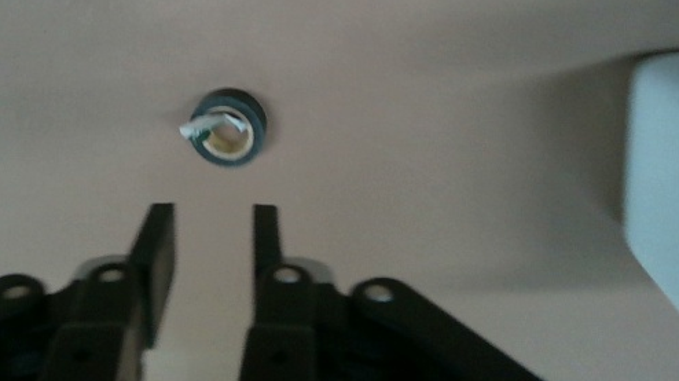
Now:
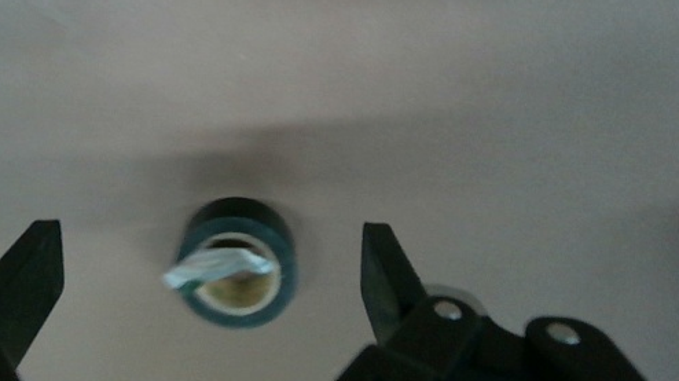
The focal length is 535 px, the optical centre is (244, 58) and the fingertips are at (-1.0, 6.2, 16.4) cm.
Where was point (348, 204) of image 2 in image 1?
[297, 90]
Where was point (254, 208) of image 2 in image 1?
[238, 93]
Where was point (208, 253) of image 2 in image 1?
[207, 118]
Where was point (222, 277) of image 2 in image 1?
[217, 133]
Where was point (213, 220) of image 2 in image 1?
[212, 99]
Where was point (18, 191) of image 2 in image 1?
[94, 90]
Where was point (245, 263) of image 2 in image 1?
[231, 125]
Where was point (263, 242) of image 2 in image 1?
[242, 113]
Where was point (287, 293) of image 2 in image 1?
[258, 145]
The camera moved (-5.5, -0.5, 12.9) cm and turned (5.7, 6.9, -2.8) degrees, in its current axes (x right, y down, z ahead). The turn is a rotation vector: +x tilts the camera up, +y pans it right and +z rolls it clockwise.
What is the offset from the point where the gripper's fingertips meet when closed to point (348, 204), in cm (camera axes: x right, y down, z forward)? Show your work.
In image 1: (297, 90)
Lens distortion: small
Without the rotation = (297, 90) rotated by (-5.7, -6.9, 2.8) degrees = (230, 145)
Disparity in x = 230 - 348 = -118 px
Pixels from centre = 230 - 244 = -14 px
Depth = (focal length * move right - pixels from centre * move ahead) / disparity = (535 * (-5.5) - (-14) * 12.9) / (-118) = (-2942.5 - (-180.6)) / (-118) = -2761.9 / (-118) = 23.4 cm
Right of the camera = (x - centre x) * depth / focal length = (348 - 244) * 23.4 / 535 = 4.5 cm
Down from the camera = (y - centre y) * depth / focal length = (204 - 58) * 23.4 / 535 = 6.4 cm
Offset = (right, down, depth) - fingertips = (4.5, 6.4, 23.4) - (-1.0, 6.2, 16.4) = (5.5, 0.2, 7.0) cm
Would closing now pinch that exact spot? no
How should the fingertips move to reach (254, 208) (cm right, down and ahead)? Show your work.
In image 1: (238, 93)
Lens distortion: small
Without the rotation = (238, 93) rotated by (-5.7, -6.9, 2.8) degrees = (170, 146)
Disparity in x = 170 - 254 = -84 px
Pixels from centre = 170 - 244 = -74 px
Depth = (focal length * move right - pixels from centre * move ahead) / disparity = (535 * (-5.5) - (-74) * 12.9) / (-84) = (-2942.5 - (-954.6)) / (-84) = -1987.9 / (-84) = 23.7 cm
Right of the camera = (x - centre x) * depth / focal length = (254 - 244) * 23.7 / 535 = 0.4 cm
Down from the camera = (y - centre y) * depth / focal length = (208 - 58) * 23.7 / 535 = 6.6 cm
Offset = (right, down, depth) - fingertips = (0.4, 6.6, 23.7) - (-1.0, 6.2, 16.4) = (1.4, 0.4, 7.3) cm
Would closing now pinch that exact spot? no
